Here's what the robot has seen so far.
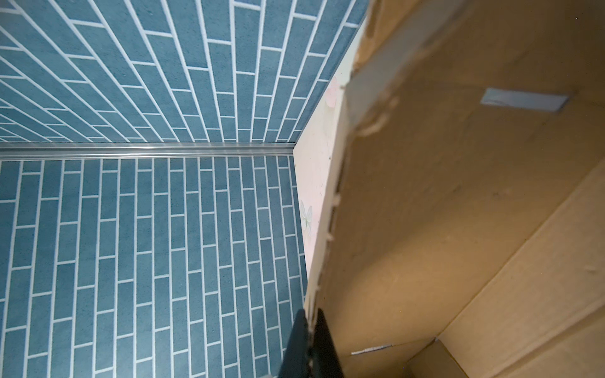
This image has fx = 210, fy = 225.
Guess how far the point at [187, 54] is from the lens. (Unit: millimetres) 351
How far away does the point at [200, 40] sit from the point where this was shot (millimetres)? 329
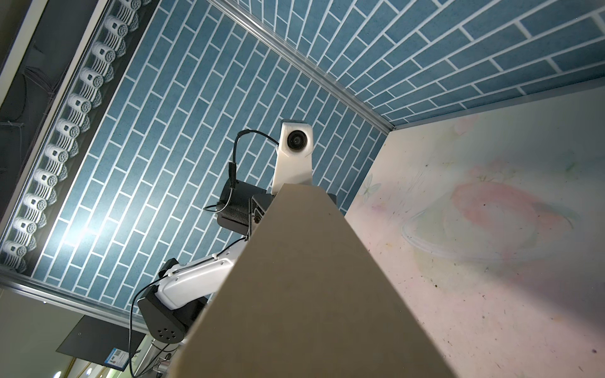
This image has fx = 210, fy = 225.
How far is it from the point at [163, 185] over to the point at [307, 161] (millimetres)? 665
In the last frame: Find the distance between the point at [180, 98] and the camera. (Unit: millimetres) 685
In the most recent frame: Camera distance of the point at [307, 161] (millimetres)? 258
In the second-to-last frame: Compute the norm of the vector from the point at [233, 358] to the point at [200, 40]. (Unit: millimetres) 712
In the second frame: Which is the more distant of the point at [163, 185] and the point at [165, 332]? point at [163, 185]
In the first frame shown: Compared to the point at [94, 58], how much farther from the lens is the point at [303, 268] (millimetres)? 368
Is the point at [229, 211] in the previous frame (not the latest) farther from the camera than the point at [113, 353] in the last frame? no
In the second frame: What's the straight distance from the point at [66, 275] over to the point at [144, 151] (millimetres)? 457
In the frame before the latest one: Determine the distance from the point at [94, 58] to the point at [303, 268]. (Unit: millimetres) 650
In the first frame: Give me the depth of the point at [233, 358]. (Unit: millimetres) 603
